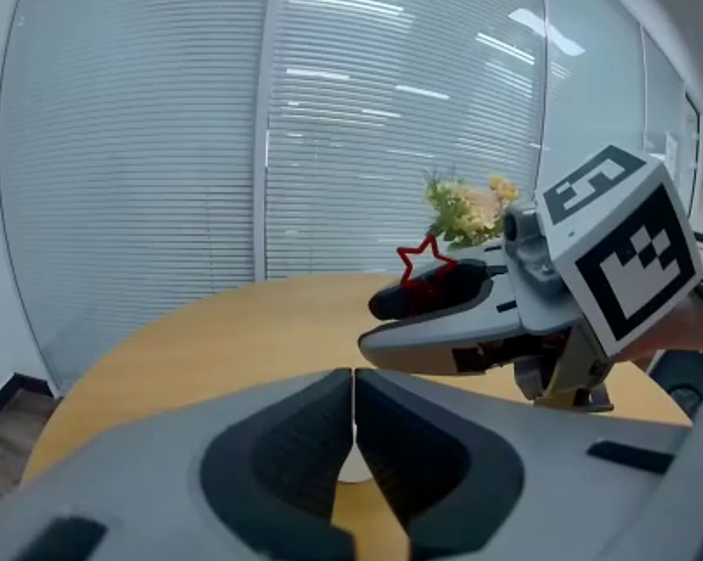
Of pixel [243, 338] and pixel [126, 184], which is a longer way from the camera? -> pixel [126, 184]
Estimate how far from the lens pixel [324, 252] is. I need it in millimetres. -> 860 millimetres
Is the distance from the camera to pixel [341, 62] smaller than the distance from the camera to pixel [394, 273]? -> yes
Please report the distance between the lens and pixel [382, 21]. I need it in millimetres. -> 580 millimetres
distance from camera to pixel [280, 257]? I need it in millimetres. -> 839 millimetres
